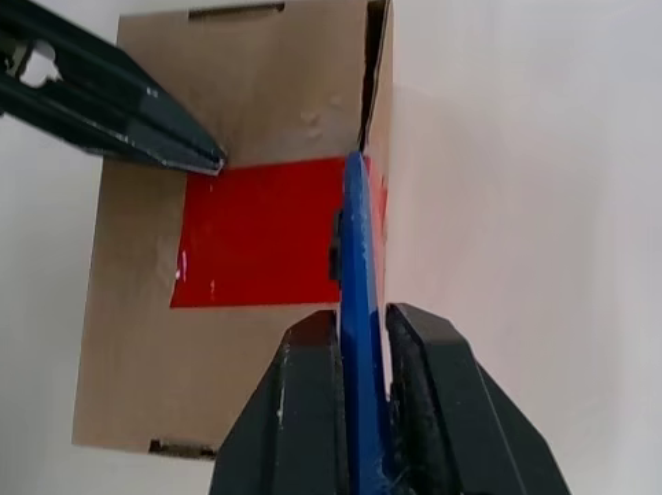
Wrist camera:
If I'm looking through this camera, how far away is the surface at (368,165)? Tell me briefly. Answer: Estimated at 14 cm.
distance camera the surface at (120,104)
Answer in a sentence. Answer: It's roughly 15 cm from the lens.
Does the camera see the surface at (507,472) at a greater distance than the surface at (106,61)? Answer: No.
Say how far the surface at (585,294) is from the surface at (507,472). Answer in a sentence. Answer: They're about 15 cm apart.
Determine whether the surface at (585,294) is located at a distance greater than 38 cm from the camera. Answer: No.
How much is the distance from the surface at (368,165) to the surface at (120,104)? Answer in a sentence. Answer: It comes to 7 cm.
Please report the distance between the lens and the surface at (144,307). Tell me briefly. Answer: Looks like 15 cm.
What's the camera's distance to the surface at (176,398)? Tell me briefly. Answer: Close to 14 cm.
